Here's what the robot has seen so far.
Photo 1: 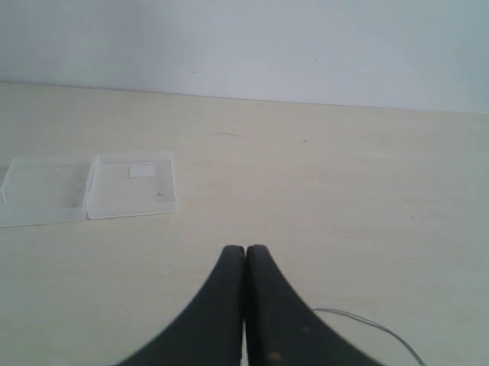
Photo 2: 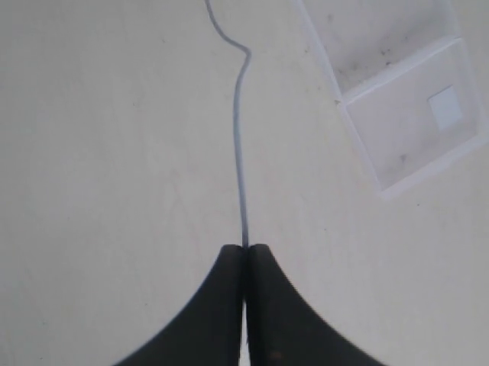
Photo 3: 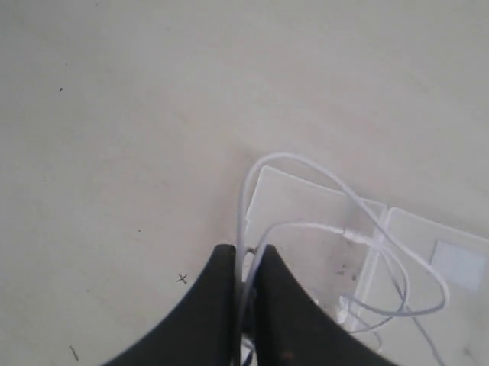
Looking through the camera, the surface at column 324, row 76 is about 312 millimetres away.
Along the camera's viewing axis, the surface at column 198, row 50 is 345 millimetres out.
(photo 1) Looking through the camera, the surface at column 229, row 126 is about 590 millimetres away.
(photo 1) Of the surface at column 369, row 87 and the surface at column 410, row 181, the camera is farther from the surface at column 369, row 87.
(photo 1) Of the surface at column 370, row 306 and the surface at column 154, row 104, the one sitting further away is the surface at column 154, row 104.
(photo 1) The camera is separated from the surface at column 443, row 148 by 569 millimetres.
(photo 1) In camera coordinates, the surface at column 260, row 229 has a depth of 395 millimetres.
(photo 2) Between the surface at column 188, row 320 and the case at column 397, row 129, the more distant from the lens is the case at column 397, row 129.
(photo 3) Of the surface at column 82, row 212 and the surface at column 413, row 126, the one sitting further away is the surface at column 82, row 212.
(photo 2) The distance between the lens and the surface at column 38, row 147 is 273 millimetres.
